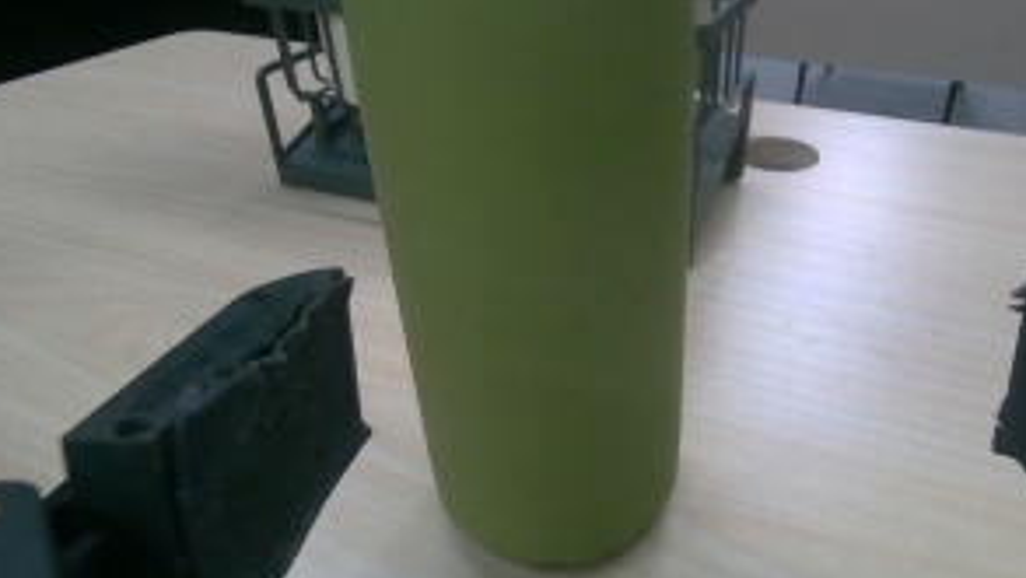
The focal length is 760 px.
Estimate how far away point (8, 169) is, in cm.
42.0
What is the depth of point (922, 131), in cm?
47.1
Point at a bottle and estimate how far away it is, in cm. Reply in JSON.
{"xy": [516, 180], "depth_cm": 14.4}
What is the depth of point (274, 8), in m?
0.363
